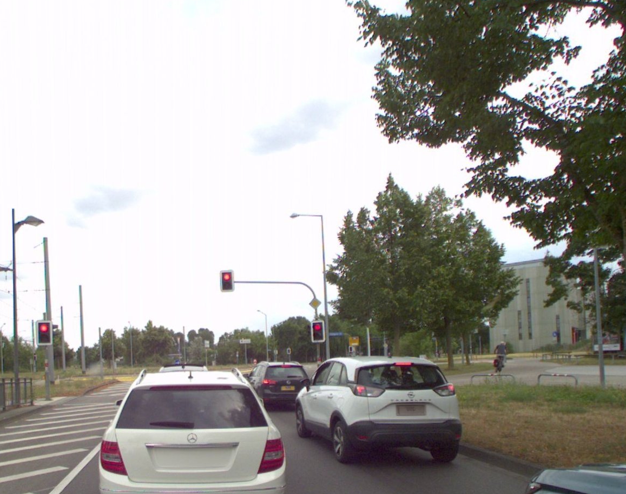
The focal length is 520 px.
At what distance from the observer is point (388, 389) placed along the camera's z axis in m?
7.60

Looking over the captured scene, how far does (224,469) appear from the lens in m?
4.04

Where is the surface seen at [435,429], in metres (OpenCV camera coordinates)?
(1.64, 2.50, 7.53)

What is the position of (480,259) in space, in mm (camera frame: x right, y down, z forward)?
(10668, 1222, 39923)

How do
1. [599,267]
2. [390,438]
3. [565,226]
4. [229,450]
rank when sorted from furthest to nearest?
1. [599,267]
2. [565,226]
3. [390,438]
4. [229,450]

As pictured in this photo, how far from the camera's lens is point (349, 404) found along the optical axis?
7.64m

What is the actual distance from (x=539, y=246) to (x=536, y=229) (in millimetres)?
497

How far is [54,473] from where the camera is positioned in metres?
6.15

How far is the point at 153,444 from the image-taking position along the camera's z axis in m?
4.02

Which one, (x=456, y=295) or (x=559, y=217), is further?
(x=456, y=295)

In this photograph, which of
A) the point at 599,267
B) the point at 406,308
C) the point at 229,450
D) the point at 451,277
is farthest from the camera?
the point at 599,267

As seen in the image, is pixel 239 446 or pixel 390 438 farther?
pixel 390 438

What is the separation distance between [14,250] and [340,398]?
511 inches

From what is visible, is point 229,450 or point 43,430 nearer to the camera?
point 229,450

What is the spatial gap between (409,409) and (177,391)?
14.1 feet

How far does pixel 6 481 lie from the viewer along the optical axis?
5.57 metres

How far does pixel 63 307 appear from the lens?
61783 millimetres

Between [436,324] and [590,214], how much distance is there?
3169 centimetres

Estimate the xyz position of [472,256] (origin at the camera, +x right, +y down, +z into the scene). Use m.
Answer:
(10.43, 1.08, 41.16)

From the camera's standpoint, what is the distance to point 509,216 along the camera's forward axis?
31.8 feet

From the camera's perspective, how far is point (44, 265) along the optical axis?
27.7 metres

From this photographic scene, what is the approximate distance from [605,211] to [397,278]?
25.3m

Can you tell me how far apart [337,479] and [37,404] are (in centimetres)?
1462
